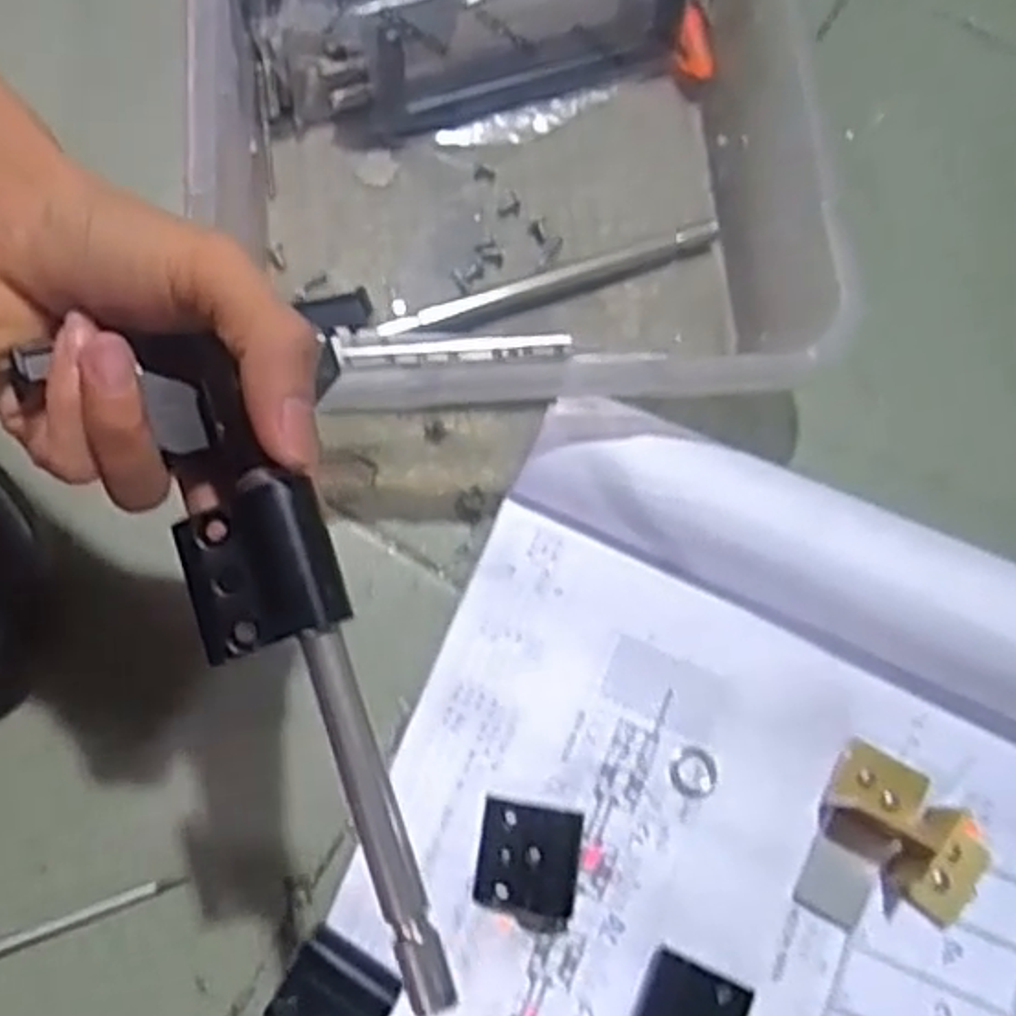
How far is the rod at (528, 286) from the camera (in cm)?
50.5
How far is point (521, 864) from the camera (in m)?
0.423
